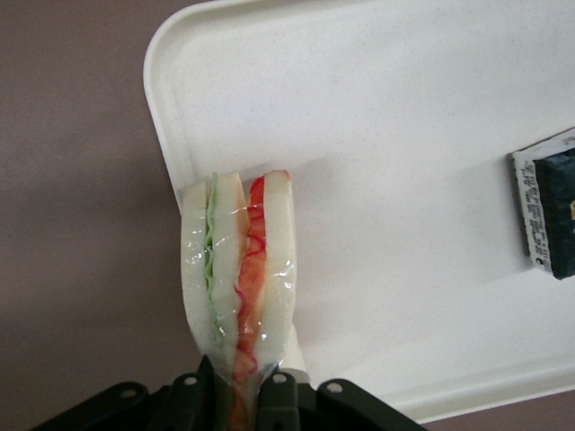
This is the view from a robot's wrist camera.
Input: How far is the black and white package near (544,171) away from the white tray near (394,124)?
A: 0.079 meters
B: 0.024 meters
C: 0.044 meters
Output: A
